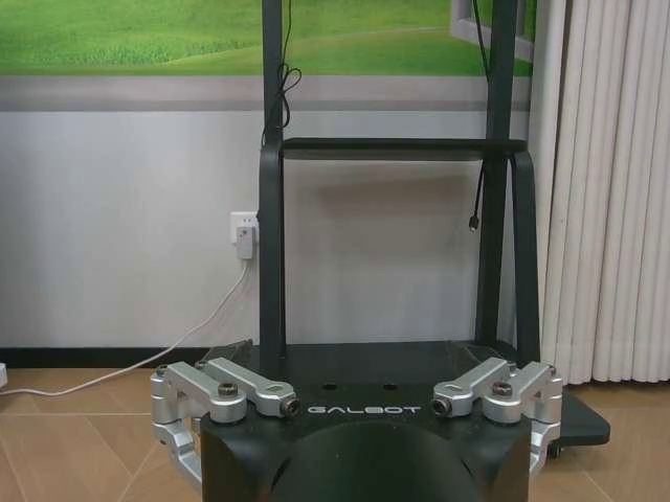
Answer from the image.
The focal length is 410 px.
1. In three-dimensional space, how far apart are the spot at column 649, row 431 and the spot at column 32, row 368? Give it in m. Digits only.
1.511
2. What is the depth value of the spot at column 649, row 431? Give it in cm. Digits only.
84.8
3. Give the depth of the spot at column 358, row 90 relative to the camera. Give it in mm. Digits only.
1035
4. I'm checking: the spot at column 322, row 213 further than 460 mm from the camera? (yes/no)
Yes.
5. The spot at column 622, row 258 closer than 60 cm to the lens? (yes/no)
No.
